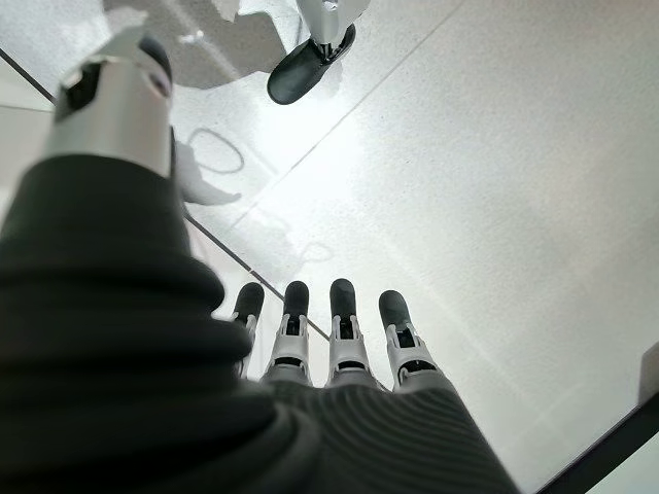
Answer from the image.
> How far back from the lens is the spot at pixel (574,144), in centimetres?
55.7 cm
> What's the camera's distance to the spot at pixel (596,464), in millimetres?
795 mm
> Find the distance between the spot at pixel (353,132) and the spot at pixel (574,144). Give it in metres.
0.414 m
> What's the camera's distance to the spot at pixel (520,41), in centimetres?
49.3 cm
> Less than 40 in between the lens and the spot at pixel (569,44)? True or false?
True
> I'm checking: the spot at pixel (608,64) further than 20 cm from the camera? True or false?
True
